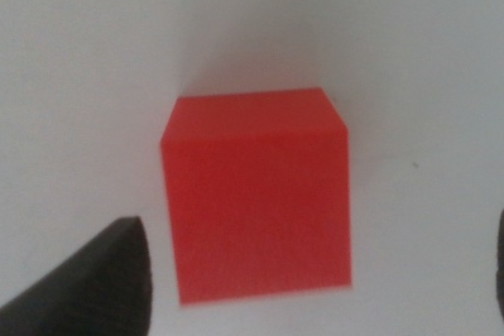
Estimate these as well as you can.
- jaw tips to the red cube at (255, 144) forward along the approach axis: 0.026 m
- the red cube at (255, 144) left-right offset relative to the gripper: 0.018 m to the left
